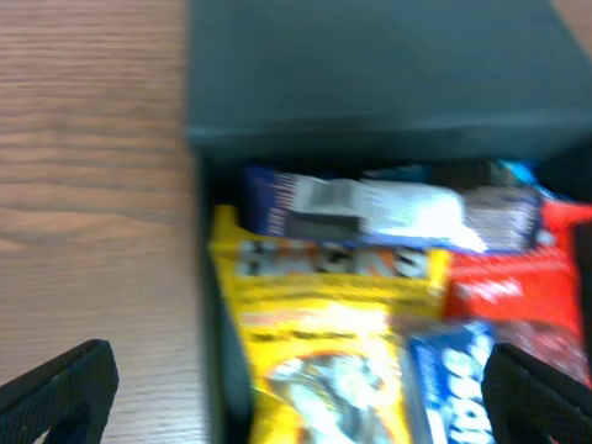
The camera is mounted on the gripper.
**The surface at column 165, row 250 vs the surface at column 299, row 152, which is nearer the lens?**
The surface at column 299, row 152.

**What's the distance to the surface at column 395, row 355 from the camera position?**
6.9 inches.

**the surface at column 262, row 110 or the surface at column 176, row 89 nearer to camera**
The surface at column 262, row 110.

**Depth of the surface at column 213, row 400 from the viewer?**
6.1 inches.

**Checking: how far is the surface at column 112, row 379 from my camera right now?**
3.8 inches.

**I'd like to know the distance between the surface at column 262, row 110 and the surface at column 395, row 355.**
4.8 inches.

